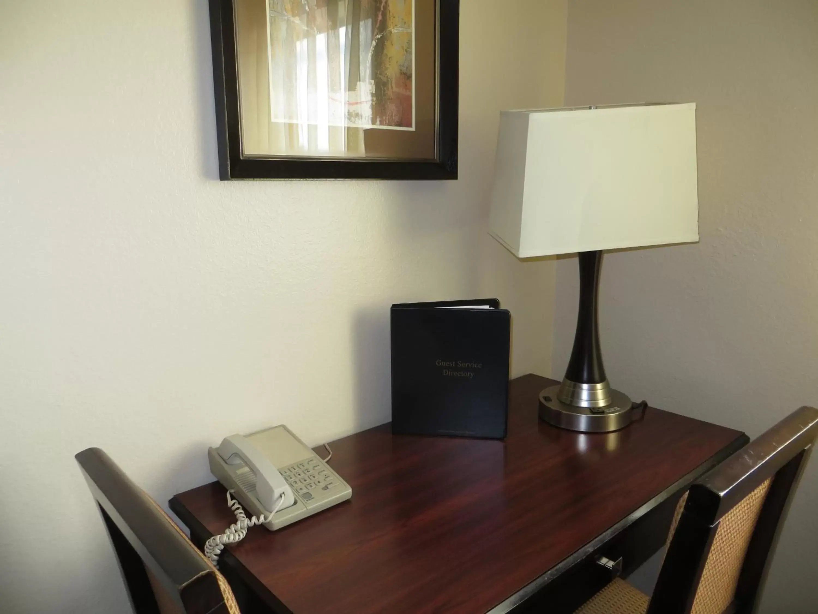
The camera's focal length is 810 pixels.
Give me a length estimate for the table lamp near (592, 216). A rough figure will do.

2 feet

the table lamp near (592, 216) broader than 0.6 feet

yep

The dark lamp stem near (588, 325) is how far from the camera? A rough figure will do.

6 feet

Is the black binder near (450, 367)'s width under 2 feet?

yep

